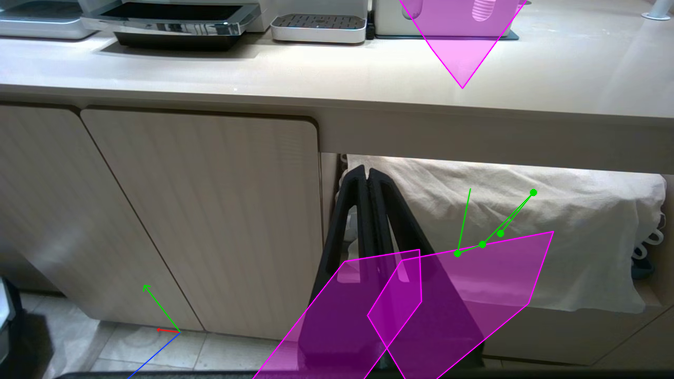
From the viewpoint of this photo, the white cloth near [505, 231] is 0.821 m away.
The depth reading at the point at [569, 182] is 0.825 m.
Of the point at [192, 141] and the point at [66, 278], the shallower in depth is the point at [192, 141].
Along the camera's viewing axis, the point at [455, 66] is 0.610 m out.
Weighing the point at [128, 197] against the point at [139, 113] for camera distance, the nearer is the point at [139, 113].
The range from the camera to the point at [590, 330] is 0.925 m.
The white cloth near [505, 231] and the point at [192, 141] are 0.714 m apart.
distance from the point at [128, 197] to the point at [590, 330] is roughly 1.199 m
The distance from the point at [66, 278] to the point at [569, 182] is 1.397 m.
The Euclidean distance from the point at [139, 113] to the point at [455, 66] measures 0.544 m.
